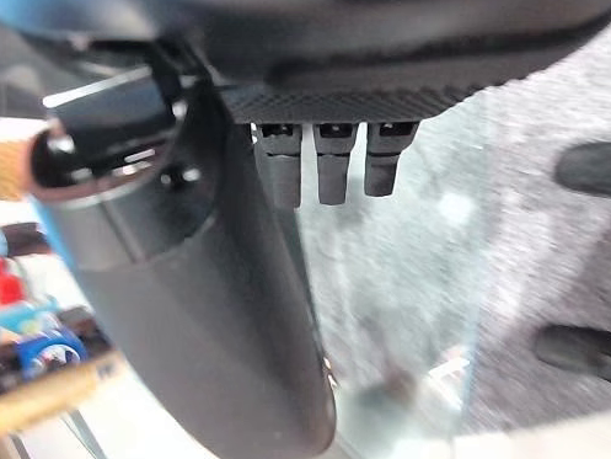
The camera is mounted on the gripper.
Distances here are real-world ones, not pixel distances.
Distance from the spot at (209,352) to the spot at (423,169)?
About 0.640 metres, straight-line.

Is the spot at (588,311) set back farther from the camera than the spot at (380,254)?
Nope.

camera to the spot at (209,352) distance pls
About 0.067 metres.

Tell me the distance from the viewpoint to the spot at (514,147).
That's 0.586 metres.

